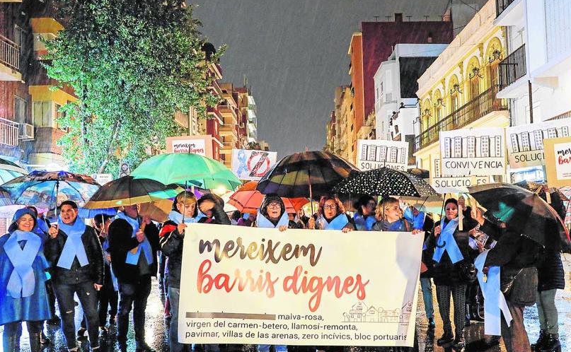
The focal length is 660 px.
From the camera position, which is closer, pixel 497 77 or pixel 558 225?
pixel 558 225

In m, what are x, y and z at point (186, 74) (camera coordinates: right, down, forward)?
(-3.62, -3.71, 24.10)

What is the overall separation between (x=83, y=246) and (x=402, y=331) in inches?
150

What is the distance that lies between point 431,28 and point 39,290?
59905mm

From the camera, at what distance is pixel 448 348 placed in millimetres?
8287

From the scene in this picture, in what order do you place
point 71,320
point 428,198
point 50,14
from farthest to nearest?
1. point 50,14
2. point 428,198
3. point 71,320

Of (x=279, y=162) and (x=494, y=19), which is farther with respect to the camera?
(x=494, y=19)

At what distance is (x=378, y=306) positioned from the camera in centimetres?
713

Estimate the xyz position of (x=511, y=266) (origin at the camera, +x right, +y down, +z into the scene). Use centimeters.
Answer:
(231, 92, 665)

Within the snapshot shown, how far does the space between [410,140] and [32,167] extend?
26.6 metres

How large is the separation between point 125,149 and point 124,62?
146 inches

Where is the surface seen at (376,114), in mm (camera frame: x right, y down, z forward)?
(8315, -5638, 59531)

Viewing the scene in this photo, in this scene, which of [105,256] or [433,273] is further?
[105,256]

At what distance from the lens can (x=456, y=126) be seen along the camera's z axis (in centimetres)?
3040

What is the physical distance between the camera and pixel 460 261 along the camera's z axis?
8.29 m

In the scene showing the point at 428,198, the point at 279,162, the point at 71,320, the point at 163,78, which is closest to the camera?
the point at 71,320

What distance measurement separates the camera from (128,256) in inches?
317

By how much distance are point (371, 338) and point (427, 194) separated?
2533 mm

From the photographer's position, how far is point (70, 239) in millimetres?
7791

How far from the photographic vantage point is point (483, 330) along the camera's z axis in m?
8.36

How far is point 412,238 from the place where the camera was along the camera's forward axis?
7.26m

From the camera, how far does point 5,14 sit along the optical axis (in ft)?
87.6

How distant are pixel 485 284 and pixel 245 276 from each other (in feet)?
8.51
